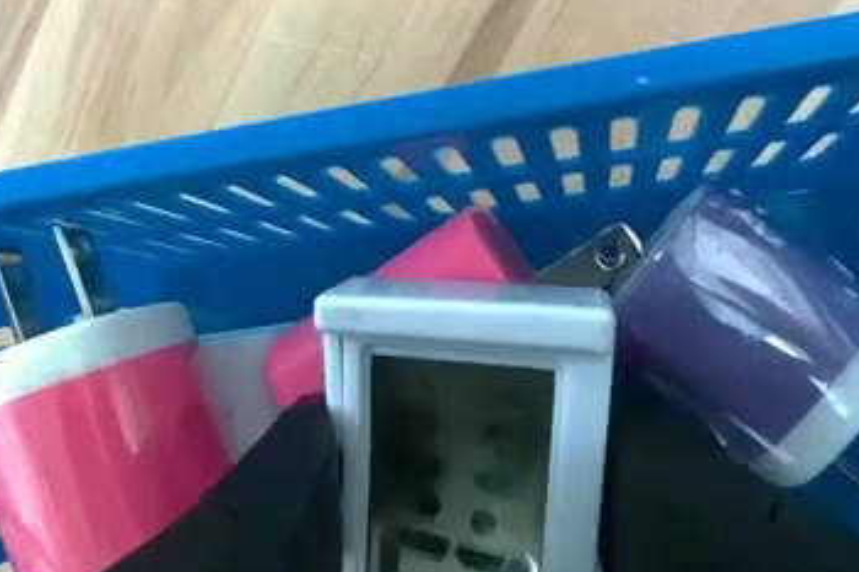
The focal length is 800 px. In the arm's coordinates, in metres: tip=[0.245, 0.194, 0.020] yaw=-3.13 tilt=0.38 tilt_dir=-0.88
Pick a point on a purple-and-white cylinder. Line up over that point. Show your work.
Purple-and-white cylinder: at (759, 327)
Where the gripper would land: (476, 423)
Error right in the image ≈ 0.037 m
Error up in the image ≈ 0.013 m
Image right, in the arm's axes = (cos(yaw), sin(yaw)) = (cos(-3.13), sin(-3.13)) = (-1.000, -0.012)
Image up, in the arm's axes = (-sin(yaw), cos(yaw)) = (0.012, -1.000)
Move = error right × image right + error up × image up = 0.037 × (-1.000, -0.012) + 0.013 × (0.012, -1.000) = (-0.037, -0.013) m
Target = tip + move = (0.245, 0.194) + (-0.037, -0.013) = (0.208, 0.181) m
Length of the move = √((-0.037)² + (-0.013)²) = 0.039 m
Already lined up (within 0.02 m)? 0.039 ≥ 0.02, so no
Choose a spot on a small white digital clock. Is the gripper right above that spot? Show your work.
Small white digital clock: at (467, 497)
Where the gripper would land: (476, 423)
Error right in the image ≈ 0.002 m
Error up in the image ≈ -0.005 m
Image right, in the arm's axes = (cos(yaw), sin(yaw)) = (cos(-3.13), sin(-3.13)) = (-1.000, -0.012)
Image up, in the arm's axes = (-sin(yaw), cos(yaw)) = (0.012, -1.000)
Move = error right × image right + error up × image up = 0.002 × (-1.000, -0.012) + (-0.005) × (0.012, -1.000) = (-0.002, 0.005) m
Target = tip + move = (0.245, 0.194) + (-0.002, 0.005) = (0.243, 0.199) m
Length of the move = √((-0.002)² + 0.005²) = 0.005 m
Lined up (within 0.02 m)? 0.005 < 0.02, so yes
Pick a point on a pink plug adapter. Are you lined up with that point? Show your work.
Pink plug adapter: at (82, 425)
Where the gripper would land: (476, 423)
Error right in the image ≈ -0.048 m
Error up in the image ≈ 0.002 m
Image right, in the arm's axes = (cos(yaw), sin(yaw)) = (cos(-3.13), sin(-3.13)) = (-1.000, -0.012)
Image up, in the arm's axes = (-sin(yaw), cos(yaw)) = (0.012, -1.000)
Move = error right × image right + error up × image up = -0.048 × (-1.000, -0.012) + 0.002 × (0.012, -1.000) = (0.048, -0.001) m
Target = tip + move = (0.245, 0.194) + (0.048, -0.001) = (0.293, 0.193) m
Length of the move = √(0.048² + (-0.001)²) = 0.048 m
Lined up (within 0.02 m)? 0.048 ≥ 0.02, so no
